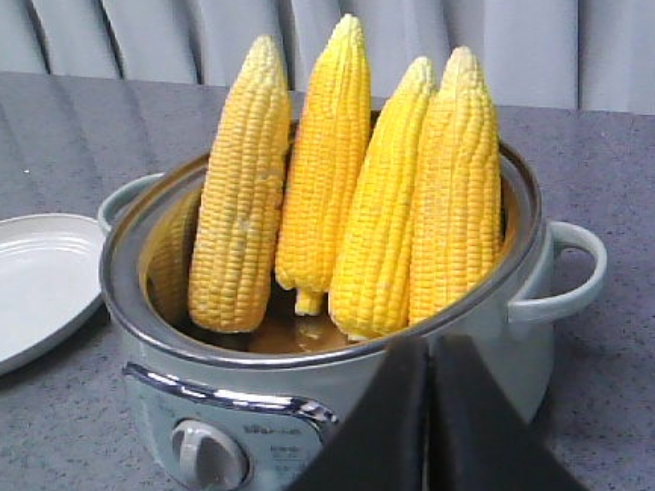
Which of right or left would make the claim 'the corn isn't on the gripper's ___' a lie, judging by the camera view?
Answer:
left
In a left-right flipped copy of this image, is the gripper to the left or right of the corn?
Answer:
left
